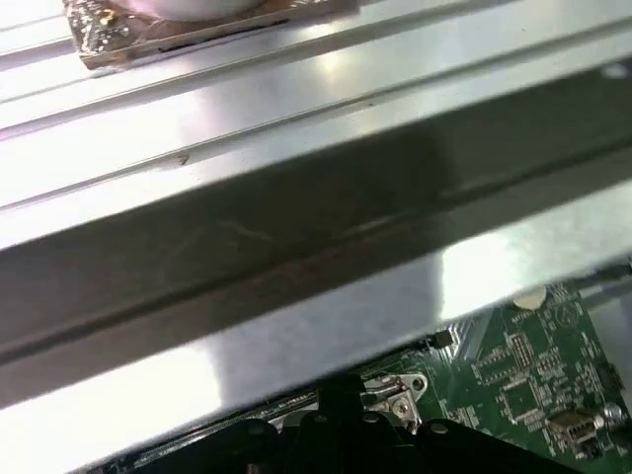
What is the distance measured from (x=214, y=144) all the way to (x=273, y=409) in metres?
0.14

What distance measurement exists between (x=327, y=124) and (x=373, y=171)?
0.126ft

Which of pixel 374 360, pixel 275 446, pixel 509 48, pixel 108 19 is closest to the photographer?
pixel 275 446

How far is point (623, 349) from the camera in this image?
0.21m

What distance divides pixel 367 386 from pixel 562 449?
0.10 metres

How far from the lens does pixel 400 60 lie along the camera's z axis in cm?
23.4

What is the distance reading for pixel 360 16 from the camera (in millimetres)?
232

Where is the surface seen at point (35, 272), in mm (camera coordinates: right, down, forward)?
(-142, 15, 195)

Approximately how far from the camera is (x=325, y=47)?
9.02 inches

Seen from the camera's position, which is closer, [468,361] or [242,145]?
[468,361]

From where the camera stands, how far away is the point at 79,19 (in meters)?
0.21

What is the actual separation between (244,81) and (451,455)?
0.21 meters

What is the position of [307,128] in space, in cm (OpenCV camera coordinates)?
(-0.5, -6.5, 22.4)

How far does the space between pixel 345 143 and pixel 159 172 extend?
0.10 metres

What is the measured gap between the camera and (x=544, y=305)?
0.20m

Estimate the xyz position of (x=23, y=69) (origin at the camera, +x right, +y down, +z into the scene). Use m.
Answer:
(-0.158, -0.093, 0.208)

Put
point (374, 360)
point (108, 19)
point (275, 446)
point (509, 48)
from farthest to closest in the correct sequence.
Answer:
point (509, 48), point (108, 19), point (374, 360), point (275, 446)

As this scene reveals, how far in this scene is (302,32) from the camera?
228 mm

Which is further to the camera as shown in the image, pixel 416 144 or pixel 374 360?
pixel 416 144

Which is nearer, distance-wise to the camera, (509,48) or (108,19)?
(108,19)

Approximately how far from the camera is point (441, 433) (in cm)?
9.9

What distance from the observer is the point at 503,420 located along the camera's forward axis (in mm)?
187

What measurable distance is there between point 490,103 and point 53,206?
25.5 centimetres
